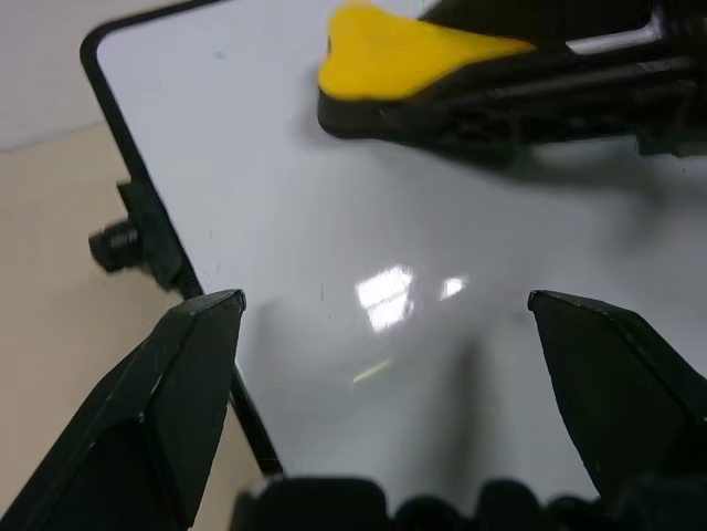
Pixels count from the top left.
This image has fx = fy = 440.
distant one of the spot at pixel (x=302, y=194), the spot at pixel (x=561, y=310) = the spot at pixel (x=302, y=194)
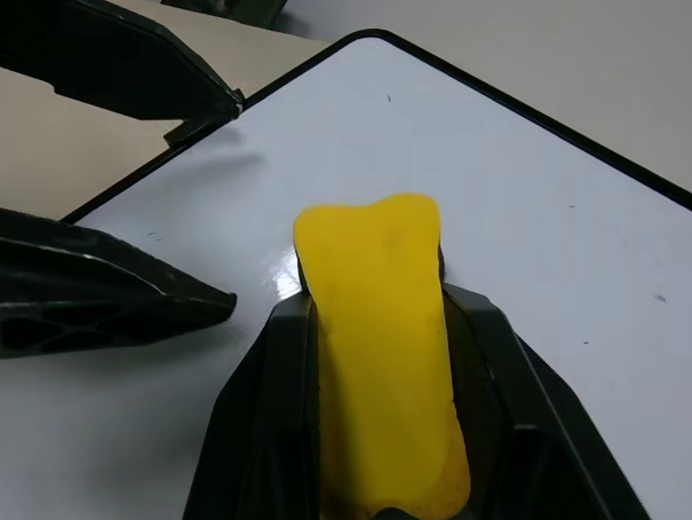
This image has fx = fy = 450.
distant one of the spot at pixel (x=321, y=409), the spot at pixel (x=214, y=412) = the spot at pixel (x=321, y=409)
